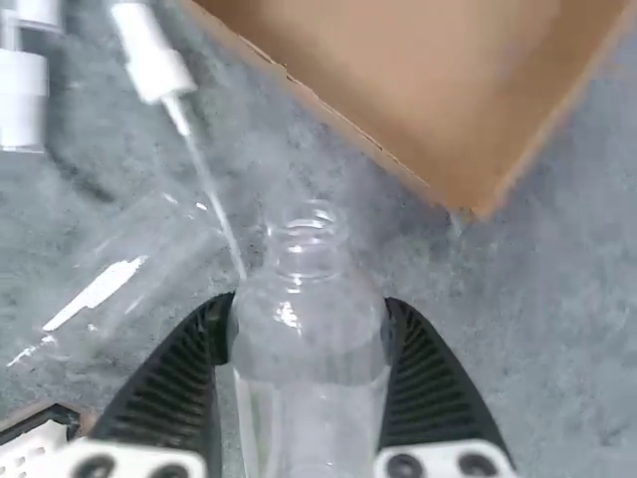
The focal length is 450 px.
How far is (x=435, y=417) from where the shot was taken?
88mm

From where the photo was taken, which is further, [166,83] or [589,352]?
[589,352]

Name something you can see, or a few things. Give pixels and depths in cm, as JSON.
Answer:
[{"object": "cardboard box", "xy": [429, 90], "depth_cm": 24.2}]

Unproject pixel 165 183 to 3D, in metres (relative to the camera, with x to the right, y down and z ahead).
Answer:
(-0.080, -0.027, 0.221)

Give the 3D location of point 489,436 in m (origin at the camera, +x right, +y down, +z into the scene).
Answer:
(0.030, 0.036, 0.083)

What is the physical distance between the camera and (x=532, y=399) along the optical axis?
0.927ft

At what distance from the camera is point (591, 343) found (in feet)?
0.916

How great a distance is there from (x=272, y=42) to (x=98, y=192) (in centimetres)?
11.3

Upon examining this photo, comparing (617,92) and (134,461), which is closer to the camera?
(134,461)

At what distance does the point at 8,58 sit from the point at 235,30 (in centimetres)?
10.3

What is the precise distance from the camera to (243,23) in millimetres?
222

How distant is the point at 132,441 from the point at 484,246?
0.215m

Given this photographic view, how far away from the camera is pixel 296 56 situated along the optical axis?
0.229 metres

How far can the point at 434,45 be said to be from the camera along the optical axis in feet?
0.784

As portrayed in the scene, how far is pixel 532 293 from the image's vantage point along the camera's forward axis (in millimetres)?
265

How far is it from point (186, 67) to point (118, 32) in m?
0.033

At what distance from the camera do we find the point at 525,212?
253 mm

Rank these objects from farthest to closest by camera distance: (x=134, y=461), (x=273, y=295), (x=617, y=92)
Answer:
1. (x=617, y=92)
2. (x=273, y=295)
3. (x=134, y=461)
